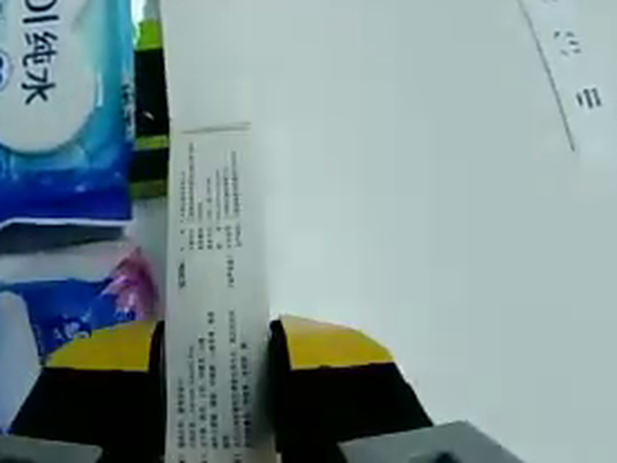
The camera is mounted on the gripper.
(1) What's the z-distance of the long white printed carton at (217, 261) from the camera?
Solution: 12.6 cm
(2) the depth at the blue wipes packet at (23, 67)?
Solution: 16.1 cm
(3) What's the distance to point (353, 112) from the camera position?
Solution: 23.0 cm
